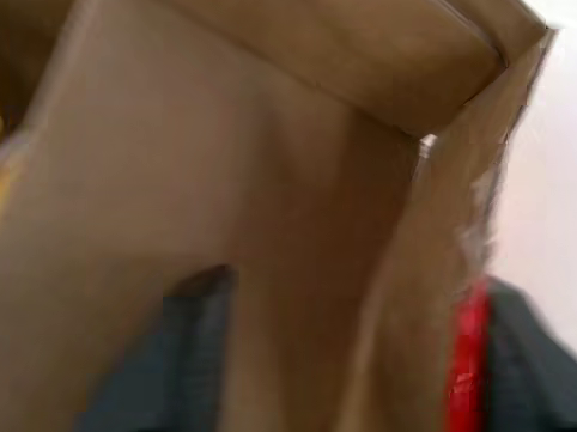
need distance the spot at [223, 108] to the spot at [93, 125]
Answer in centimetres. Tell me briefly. Roughly 2.8 centimetres in a straight line.
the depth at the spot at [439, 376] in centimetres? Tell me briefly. Its depth is about 6.9 centimetres.
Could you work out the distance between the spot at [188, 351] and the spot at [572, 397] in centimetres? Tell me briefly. It comes to 5.4 centimetres.
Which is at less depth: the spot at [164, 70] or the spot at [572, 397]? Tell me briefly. The spot at [572, 397], it seems.
